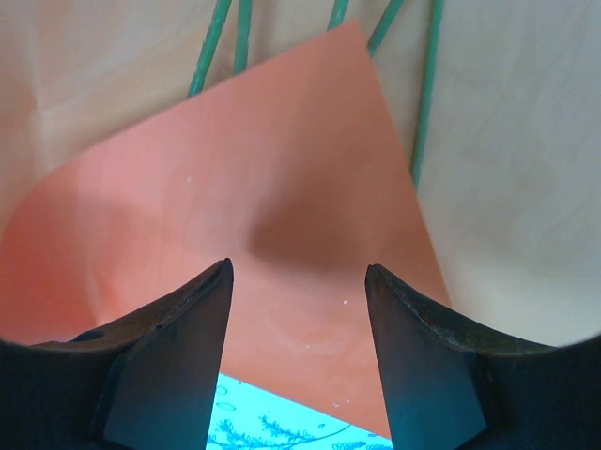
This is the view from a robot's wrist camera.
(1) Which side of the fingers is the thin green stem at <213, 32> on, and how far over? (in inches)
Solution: 1.4 inches left
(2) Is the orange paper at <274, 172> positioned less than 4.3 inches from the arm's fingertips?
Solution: Yes
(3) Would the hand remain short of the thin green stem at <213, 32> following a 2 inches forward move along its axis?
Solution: Yes
